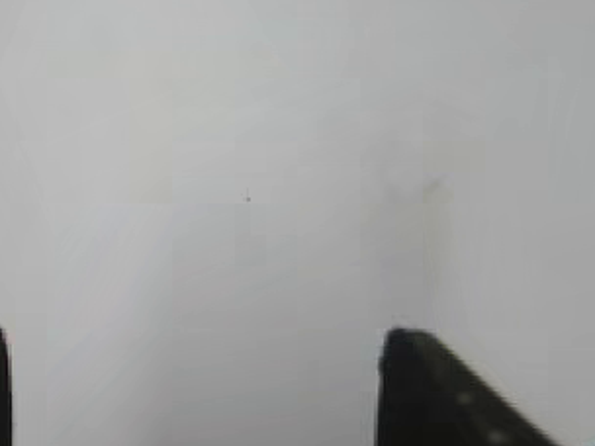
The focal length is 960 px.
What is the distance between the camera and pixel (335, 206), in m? 0.317 m
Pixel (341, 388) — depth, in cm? 31.5 cm
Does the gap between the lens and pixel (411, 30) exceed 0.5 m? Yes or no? no
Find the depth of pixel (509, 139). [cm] 32.1 cm
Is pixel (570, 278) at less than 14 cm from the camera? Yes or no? no
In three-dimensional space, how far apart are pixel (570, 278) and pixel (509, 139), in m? 0.047 m
